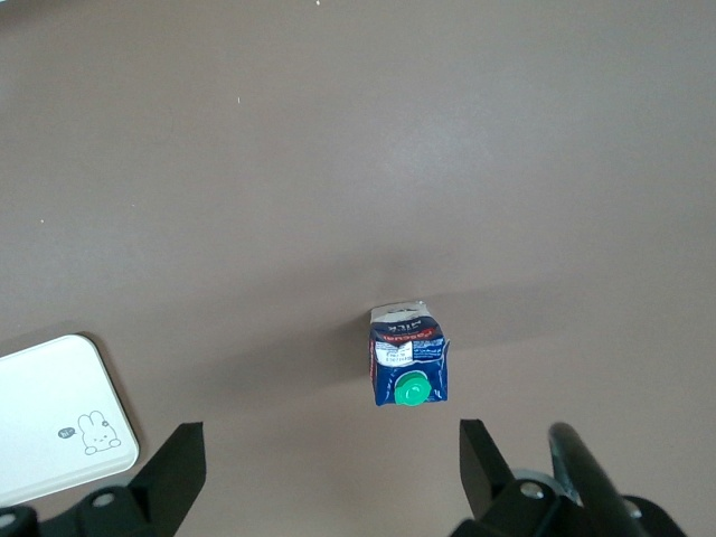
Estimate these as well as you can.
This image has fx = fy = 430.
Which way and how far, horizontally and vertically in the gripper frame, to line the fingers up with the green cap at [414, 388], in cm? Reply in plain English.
The alignment correction needed for the green cap at [414, 388] in gripper coordinates is 6.3 cm to the right and 7.6 cm down.
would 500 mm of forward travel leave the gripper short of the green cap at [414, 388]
no
